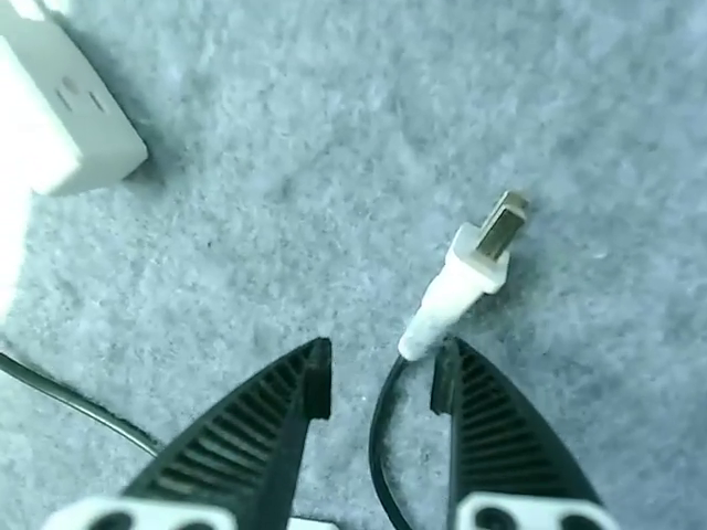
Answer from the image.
farther target (the point at <181, 476>, the point at <524, 186>) - the point at <524, 186>
farther target (the point at <671, 43>, the point at <6, 404>) - the point at <6, 404>
sensor-to-point at <641, 422> distance - 0.13 m
the point at <679, 390> camera depth - 0.12 m
sensor-to-point at <355, 218> distance - 0.14 m
